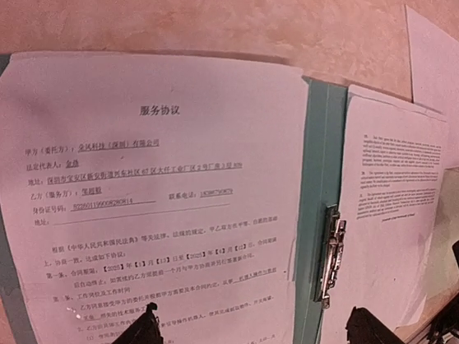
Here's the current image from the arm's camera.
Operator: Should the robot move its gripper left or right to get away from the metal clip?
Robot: left
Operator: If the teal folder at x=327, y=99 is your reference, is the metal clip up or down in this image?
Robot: down
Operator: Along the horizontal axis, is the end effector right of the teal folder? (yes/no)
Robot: no
